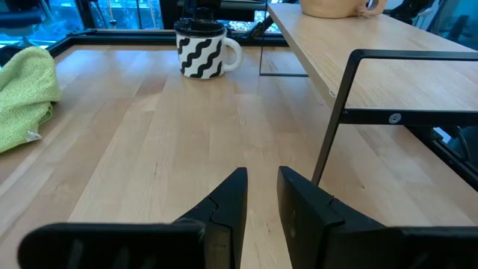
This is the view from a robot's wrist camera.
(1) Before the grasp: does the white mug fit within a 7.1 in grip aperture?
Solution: Yes
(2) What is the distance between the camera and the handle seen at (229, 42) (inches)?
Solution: About 19.7 in
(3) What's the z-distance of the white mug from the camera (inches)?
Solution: About 18.6 in
